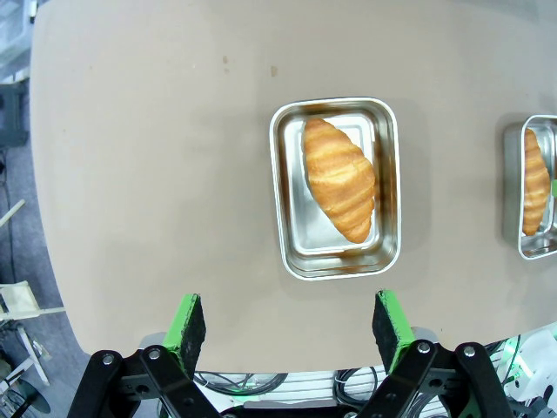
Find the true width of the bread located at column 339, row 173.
6.9 cm.
